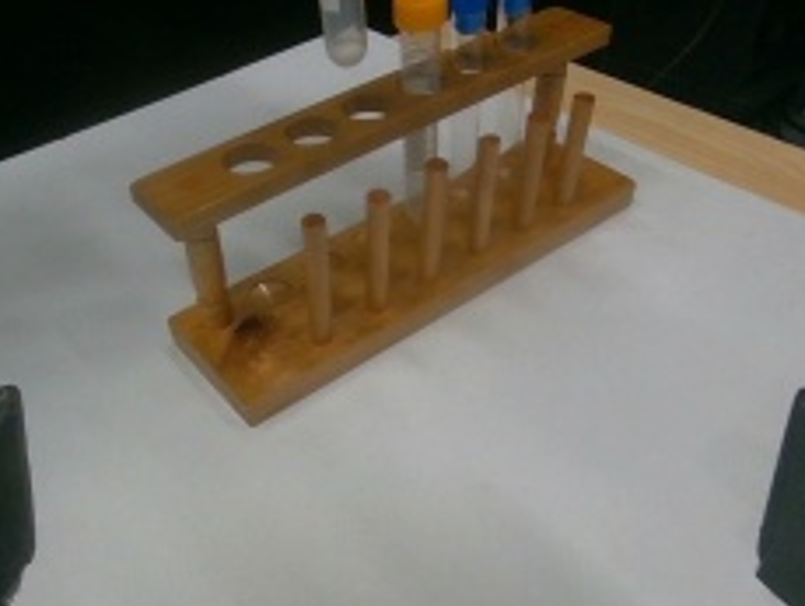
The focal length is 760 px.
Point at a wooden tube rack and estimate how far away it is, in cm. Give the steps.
Location: (274, 331)
Endpoints: (197, 301), (584, 138)
Size in the image = sqrt((584 - 197)^2 + (301 - 138)^2) = 420 px
Physical size: about 19.3 cm
Depth = focal length * physical size / size in the image = 760 * 19.3 / 420 = 34.9 cm
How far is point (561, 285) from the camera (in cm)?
36.0
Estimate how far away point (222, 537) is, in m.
0.276
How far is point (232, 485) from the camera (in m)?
0.292
